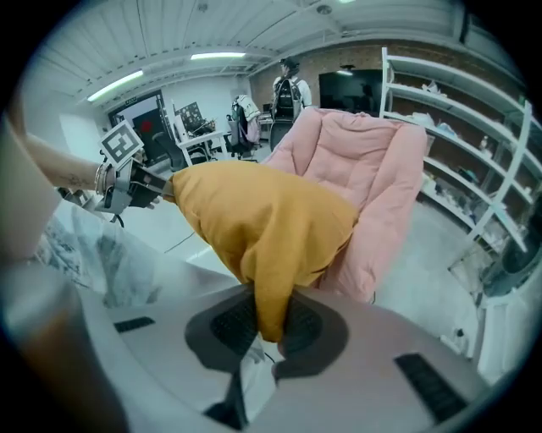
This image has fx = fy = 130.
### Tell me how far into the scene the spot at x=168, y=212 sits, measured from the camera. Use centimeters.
153.9

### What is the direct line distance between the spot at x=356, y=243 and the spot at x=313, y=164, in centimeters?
50.4

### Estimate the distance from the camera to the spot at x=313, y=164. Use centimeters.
62.8

